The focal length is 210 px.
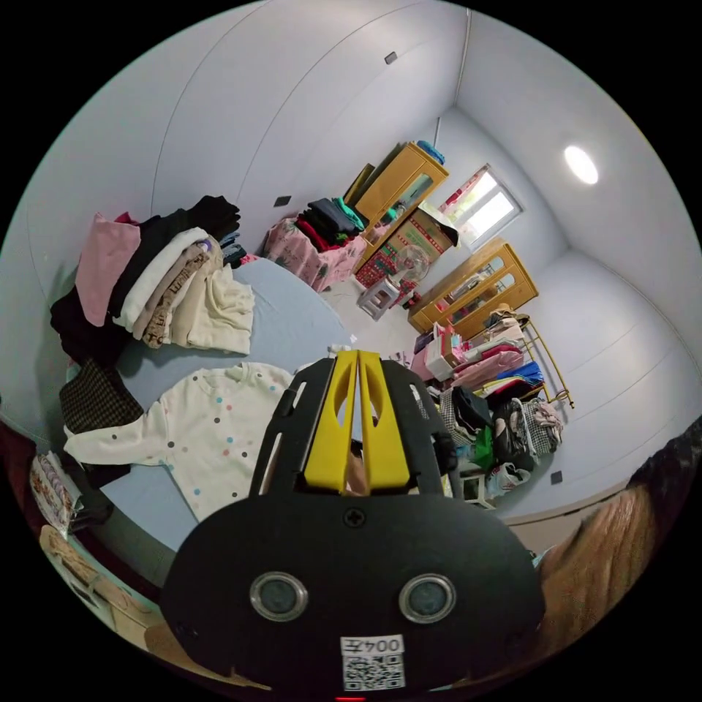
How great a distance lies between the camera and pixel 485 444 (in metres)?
1.51

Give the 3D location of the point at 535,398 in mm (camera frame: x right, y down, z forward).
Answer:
(1720, 383, 1478)

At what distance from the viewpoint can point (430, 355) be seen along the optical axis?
9.072 feet

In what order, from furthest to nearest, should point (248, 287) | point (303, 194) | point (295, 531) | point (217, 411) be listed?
point (303, 194)
point (248, 287)
point (217, 411)
point (295, 531)

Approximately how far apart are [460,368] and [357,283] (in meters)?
2.07

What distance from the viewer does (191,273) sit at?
1.763 feet

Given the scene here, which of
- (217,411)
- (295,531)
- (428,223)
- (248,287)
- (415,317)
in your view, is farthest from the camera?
(415,317)

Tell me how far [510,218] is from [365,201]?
99.26 inches

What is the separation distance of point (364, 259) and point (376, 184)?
46.57 inches

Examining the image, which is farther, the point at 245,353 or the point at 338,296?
the point at 338,296

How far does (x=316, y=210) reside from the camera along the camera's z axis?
1.54 meters

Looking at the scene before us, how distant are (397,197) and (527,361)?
2.80m

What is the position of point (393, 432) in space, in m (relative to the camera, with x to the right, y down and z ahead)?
(0.016, 0.029, 0.076)

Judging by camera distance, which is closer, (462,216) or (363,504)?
(363,504)

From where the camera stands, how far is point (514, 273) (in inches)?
97.60

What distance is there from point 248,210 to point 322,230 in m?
0.67

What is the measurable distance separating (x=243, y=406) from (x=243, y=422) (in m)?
0.06

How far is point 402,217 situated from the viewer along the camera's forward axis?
2.56m

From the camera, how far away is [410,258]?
8.020 feet

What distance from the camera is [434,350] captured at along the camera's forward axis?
273.6 cm

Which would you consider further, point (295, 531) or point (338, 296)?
point (338, 296)

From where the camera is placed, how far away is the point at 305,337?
104.2cm

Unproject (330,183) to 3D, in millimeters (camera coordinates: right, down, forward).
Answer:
(-257, -1886, 1753)
